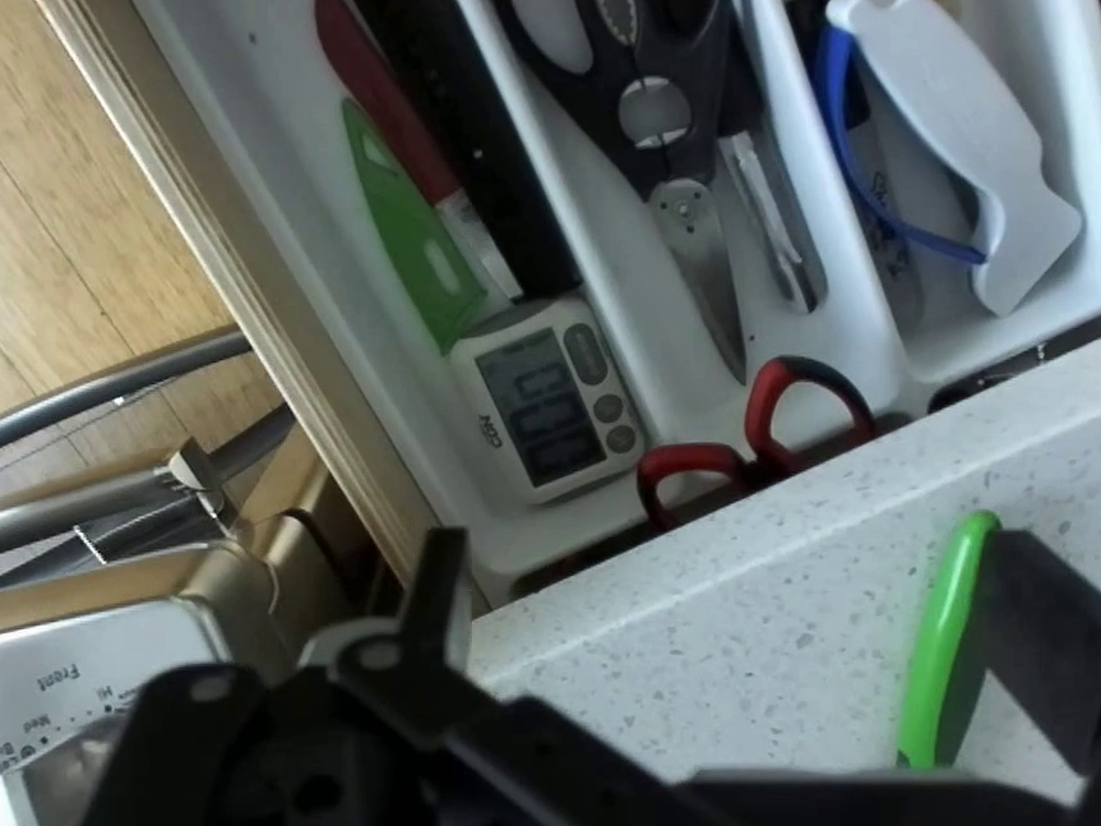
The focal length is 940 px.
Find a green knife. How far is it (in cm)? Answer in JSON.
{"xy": [445, 290], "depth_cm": 38.3}
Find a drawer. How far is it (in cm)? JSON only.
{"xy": [212, 79], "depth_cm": 32.1}
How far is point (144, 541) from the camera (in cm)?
40.7
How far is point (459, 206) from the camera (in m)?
0.371
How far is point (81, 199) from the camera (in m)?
1.124
